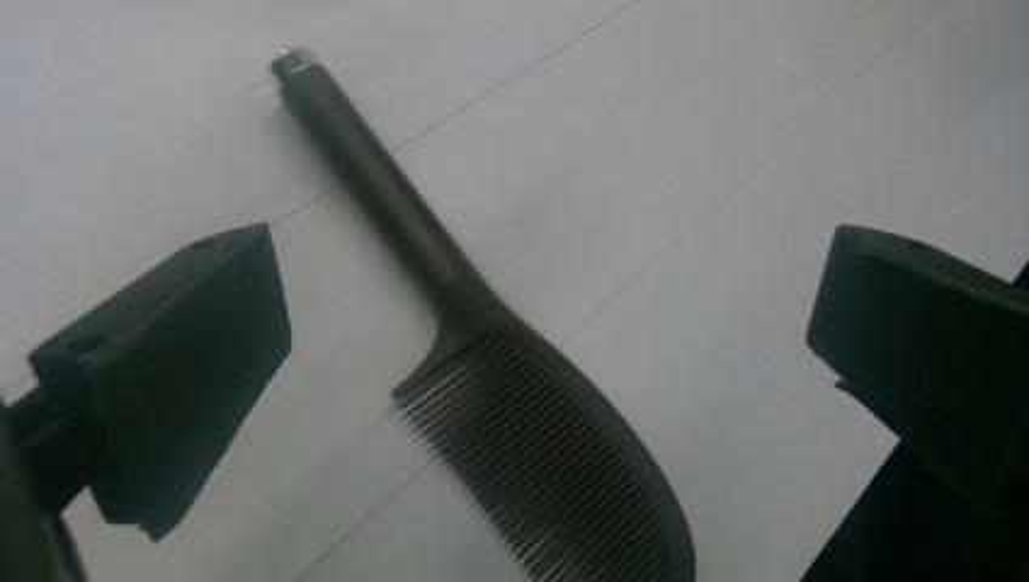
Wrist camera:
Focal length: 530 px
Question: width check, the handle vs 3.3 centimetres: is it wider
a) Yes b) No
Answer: b)

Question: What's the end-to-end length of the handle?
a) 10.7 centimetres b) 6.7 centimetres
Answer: a)

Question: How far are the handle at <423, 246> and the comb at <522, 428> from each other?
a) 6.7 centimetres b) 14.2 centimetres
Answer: a)

